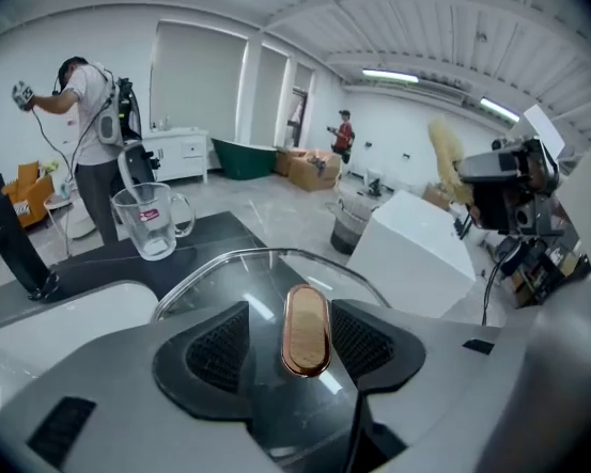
1. Could you estimate how far the spot at (356, 167) is from the camera? I need it in metres.
4.52m
2. How far is the spot at (405, 231) to the spot at (400, 167)? I need it in metres.
3.92m
3. What depth would a depth sensor at the camera report for the spot at (405, 231)? I need it in metres.
0.92m
4. which one closer to camera, the spot at (273, 234) or the spot at (400, 167)?
the spot at (273, 234)
5. Tell me how far into the scene the spot at (203, 94) sits, measured from the camera. I need it in metres.
1.83m
6. Does the gap between the lens and the spot at (220, 78) exceed 0.8m?
yes
7. In this picture, how far from the camera is the spot at (191, 92)? I need it in metres.
1.69m
